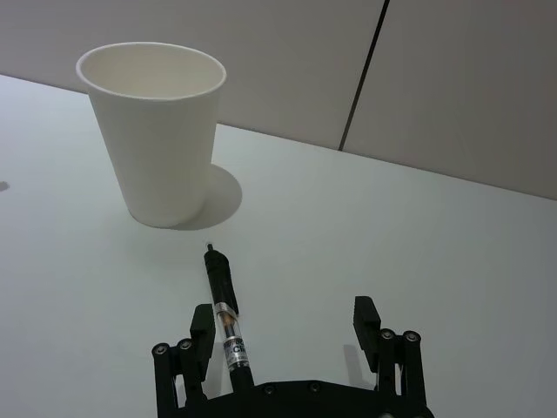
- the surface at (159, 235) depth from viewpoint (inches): 11
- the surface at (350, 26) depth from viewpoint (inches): 12
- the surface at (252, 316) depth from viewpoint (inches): 9
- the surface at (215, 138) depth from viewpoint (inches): 15
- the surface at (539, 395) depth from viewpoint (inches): 9
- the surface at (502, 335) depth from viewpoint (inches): 10
